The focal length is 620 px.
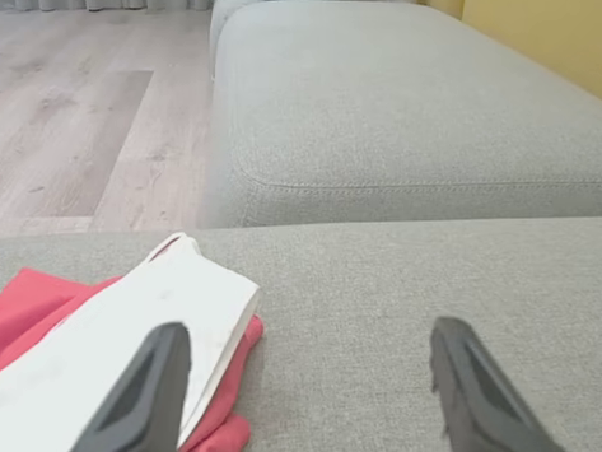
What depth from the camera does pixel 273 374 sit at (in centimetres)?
30.5

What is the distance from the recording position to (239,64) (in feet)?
3.431

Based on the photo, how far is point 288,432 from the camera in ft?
0.887

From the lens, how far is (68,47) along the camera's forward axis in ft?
8.888

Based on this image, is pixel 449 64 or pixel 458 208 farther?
pixel 449 64

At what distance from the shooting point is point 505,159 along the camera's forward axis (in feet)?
2.214

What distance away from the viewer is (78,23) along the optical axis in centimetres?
318.5

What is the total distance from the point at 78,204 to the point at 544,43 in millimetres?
986

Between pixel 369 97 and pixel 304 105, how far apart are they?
0.272 ft

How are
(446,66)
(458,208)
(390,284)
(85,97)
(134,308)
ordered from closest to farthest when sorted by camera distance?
(134,308) → (390,284) → (458,208) → (446,66) → (85,97)

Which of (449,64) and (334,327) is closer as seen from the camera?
(334,327)

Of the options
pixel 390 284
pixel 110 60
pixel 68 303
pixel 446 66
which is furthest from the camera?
pixel 110 60

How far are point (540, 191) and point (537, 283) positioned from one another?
0.994ft

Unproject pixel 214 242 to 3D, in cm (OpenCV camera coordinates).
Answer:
(-6.1, 1.2, 44.7)

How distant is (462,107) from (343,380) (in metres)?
0.541

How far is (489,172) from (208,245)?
0.349 meters

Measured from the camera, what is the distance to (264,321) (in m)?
0.347

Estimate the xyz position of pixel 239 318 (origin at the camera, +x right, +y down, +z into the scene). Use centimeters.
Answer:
(-2.7, 4.1, 27.2)

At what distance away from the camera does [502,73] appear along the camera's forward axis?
941 millimetres

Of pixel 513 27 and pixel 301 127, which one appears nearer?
pixel 301 127

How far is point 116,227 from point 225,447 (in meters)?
1.068

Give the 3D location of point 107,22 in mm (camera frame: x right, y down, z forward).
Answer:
(-982, -1031, 3272)

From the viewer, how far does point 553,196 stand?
658 millimetres
